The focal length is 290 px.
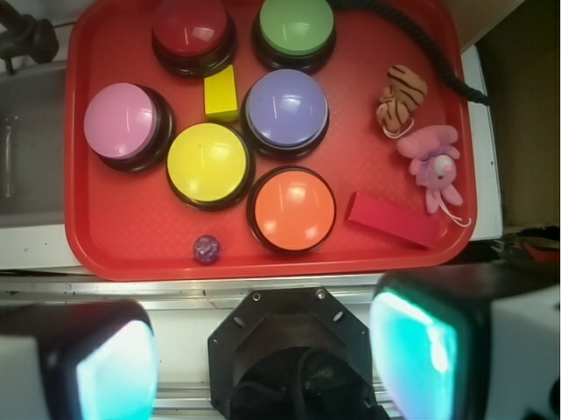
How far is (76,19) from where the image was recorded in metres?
0.295

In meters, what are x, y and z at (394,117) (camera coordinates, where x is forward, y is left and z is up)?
(0.271, -0.122, 0.092)

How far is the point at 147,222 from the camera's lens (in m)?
0.289

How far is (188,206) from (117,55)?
181mm

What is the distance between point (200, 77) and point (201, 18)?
54 millimetres

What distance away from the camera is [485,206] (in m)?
0.304

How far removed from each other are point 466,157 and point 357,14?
0.640ft

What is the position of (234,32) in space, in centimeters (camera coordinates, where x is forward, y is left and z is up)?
(28.9, 3.3, 18.7)

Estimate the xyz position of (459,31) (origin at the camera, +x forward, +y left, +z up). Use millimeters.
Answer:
(283, -206, 195)

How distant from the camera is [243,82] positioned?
29.8cm

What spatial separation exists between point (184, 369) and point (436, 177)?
0.313 meters

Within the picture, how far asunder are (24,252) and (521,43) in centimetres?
55.8

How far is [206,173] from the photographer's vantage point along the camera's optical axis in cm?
26.4

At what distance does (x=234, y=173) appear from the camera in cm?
26.6

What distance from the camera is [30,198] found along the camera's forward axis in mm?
289

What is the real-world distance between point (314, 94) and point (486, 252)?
25.4 centimetres

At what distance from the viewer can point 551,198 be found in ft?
0.843

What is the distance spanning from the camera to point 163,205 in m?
0.290
